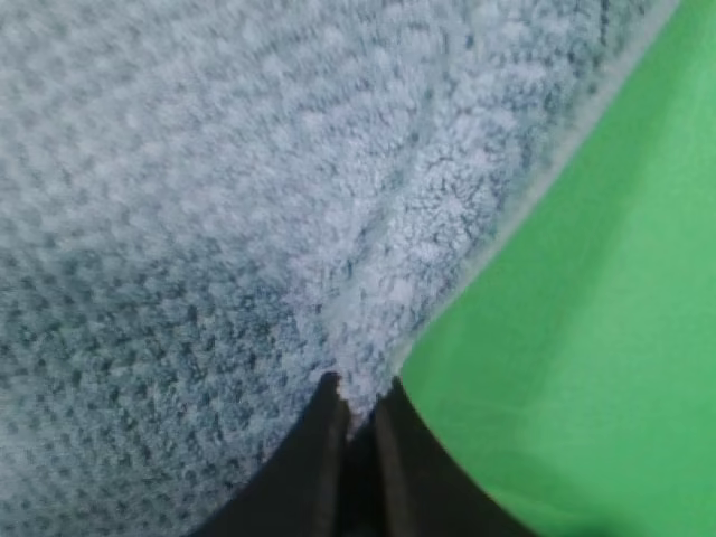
From the viewpoint of this photo, the spot at pixel (613, 192) is 4.8 in away.
The spot at pixel (241, 182) and the spot at pixel (216, 154) sit about 0.3 in from each other.
The spot at pixel (274, 262) appears at a camera distance of 5.4 in.
As the crow flies, the spot at pixel (613, 192) to the towel located at (225, 201) is 3.5 in.
A straight line from the spot at pixel (486, 365) to the spot at pixel (688, 269) would be 1.9 in long.
The camera is separated from the towel located at (225, 201) by 5.2 in.
The spot at pixel (216, 154) lies at roughly 5.2 in from the camera.
